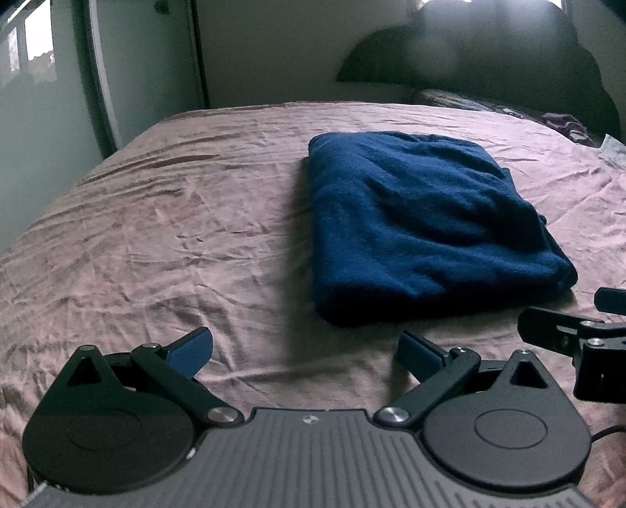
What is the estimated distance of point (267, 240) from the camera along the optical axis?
0.744ft

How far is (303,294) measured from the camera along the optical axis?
181mm

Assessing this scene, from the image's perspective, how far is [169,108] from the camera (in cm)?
105.6

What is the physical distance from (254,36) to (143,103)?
686mm

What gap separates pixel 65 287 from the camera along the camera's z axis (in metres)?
0.190

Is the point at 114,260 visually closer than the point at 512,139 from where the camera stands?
Yes

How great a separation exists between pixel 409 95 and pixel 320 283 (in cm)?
146.5

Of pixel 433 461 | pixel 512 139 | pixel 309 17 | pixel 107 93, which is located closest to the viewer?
pixel 433 461

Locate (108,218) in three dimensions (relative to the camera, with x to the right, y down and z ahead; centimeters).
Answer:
(-23.5, -5.1, 27.6)

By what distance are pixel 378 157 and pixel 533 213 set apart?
145 millimetres

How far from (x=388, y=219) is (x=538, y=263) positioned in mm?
123

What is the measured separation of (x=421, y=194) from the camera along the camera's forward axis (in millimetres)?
212

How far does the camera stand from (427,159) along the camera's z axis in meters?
0.249

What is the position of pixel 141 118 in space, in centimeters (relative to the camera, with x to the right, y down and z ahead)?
(-65.9, -56.5, 89.0)

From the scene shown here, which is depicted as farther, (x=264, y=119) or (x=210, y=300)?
(x=264, y=119)

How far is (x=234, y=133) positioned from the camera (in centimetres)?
47.2

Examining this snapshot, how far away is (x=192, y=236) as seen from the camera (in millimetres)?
239

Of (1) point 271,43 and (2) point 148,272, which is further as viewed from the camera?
(1) point 271,43

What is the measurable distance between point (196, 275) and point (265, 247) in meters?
0.057

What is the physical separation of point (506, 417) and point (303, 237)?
0.632ft

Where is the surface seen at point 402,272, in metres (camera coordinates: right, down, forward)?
(0.055, 0.006, 0.168)

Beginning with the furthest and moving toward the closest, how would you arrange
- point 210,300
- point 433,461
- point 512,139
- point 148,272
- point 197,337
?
1. point 512,139
2. point 148,272
3. point 210,300
4. point 197,337
5. point 433,461

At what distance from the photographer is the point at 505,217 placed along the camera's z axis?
0.628 ft
